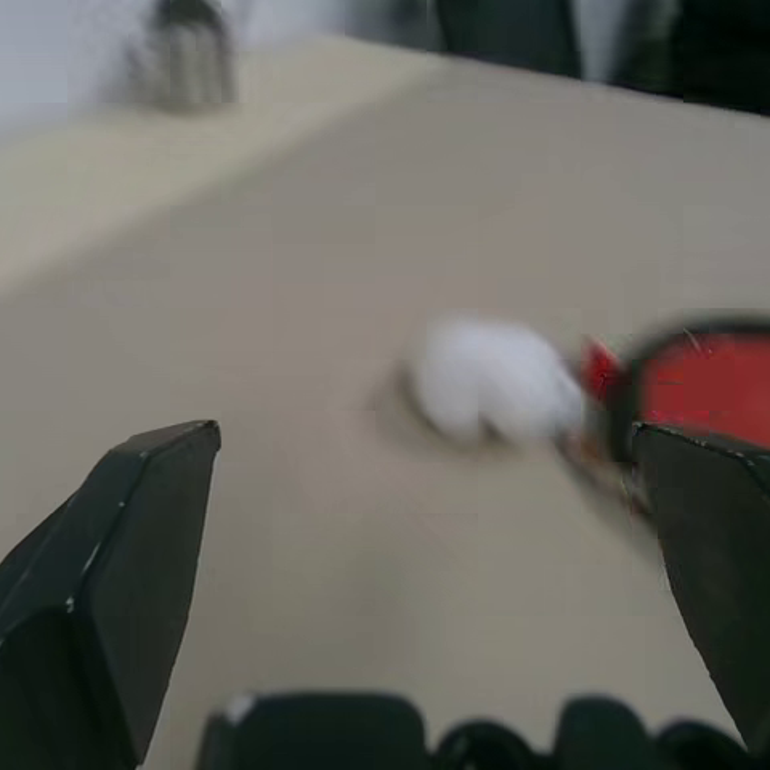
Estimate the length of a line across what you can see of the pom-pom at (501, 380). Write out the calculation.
Real span ≈ 8.0 cm
Opposite edges: (408, 380), (576, 380)
Span in pixels = 576 - 408 = 168 px
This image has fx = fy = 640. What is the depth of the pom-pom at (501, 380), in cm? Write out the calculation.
Depth = focal length * real span / span in pixels = 640 * 8.0 / 168 = 30.5 cm
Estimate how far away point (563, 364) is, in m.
0.31
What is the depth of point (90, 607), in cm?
6.0
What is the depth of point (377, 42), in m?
0.87
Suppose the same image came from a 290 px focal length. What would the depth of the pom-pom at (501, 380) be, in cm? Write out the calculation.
Depth = focal length * real span / span in pixels = 290 * 8.0 / 168 = 13.8 cm
